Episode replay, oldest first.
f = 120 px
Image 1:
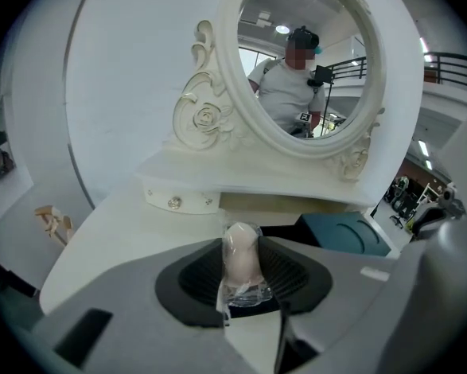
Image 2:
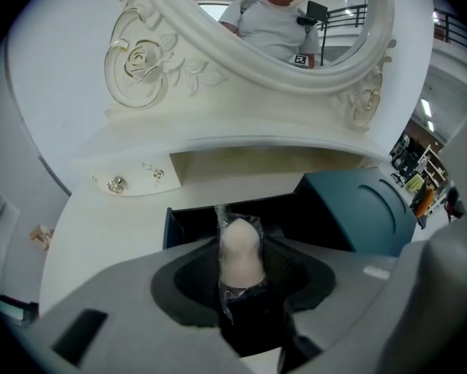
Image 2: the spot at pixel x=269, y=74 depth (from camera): 15.1 centimeters
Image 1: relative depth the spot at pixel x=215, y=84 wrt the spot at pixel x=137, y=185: -8.4 centimeters
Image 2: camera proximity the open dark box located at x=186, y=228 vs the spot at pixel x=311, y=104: The open dark box located at x=186, y=228
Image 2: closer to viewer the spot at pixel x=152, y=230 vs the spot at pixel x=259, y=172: The spot at pixel x=152, y=230
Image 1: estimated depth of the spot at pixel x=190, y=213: 25.9 centimeters
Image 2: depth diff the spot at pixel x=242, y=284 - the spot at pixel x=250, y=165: -14.8 centimeters
